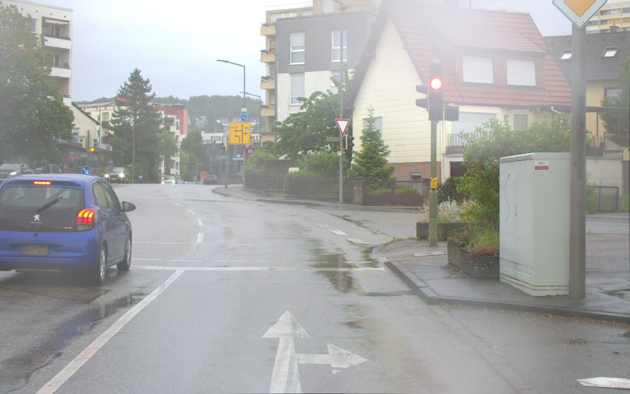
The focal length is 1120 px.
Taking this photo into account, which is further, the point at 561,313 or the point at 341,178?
the point at 341,178

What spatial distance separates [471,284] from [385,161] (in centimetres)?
3364

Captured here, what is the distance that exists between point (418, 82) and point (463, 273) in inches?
1402

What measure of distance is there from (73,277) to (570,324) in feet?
21.5

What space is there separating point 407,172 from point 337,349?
137 feet

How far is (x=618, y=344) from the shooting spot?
957 cm

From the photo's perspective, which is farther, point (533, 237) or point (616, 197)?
point (616, 197)

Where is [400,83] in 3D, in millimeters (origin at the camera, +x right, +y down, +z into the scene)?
(3996, -4991, 51499)

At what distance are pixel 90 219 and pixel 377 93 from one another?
3956cm

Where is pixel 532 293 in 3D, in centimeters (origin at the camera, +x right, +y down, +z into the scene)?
(239, 108, 1223)

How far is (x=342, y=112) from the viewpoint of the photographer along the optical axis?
56615 millimetres

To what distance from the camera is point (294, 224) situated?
77960mm

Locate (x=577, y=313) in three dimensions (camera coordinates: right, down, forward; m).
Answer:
(2.61, 1.18, 11.10)

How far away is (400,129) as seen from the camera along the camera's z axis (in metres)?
51.5

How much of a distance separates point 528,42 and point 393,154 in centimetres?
913

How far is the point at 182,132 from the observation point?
77461 mm

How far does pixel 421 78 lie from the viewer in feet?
164

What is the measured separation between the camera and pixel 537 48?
5064 centimetres

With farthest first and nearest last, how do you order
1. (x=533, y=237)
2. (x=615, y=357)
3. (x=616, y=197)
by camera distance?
(x=616, y=197), (x=533, y=237), (x=615, y=357)

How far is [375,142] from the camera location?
1877 inches

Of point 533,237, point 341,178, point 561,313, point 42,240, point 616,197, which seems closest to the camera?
point 561,313

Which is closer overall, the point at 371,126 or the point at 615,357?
the point at 615,357

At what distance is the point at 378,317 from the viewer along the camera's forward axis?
11801 millimetres
